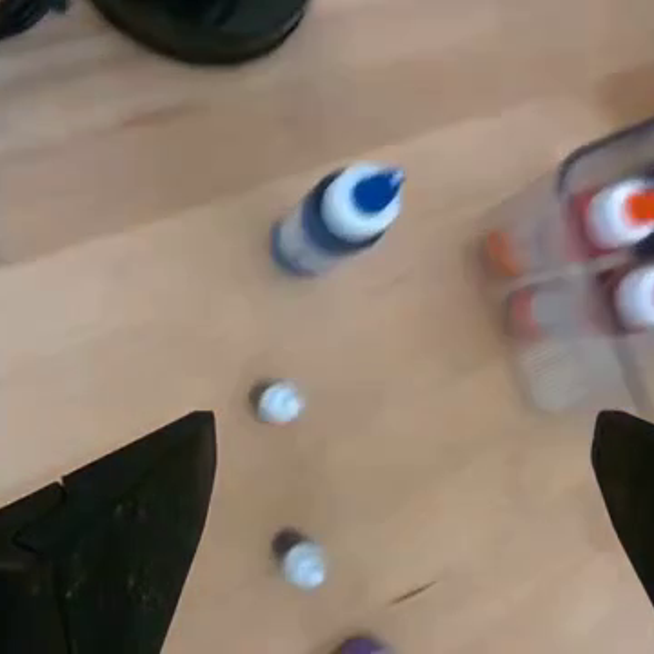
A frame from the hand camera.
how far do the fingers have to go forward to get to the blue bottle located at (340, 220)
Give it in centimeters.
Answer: 13.3
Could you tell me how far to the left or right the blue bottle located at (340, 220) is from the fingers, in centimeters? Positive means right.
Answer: -0.7
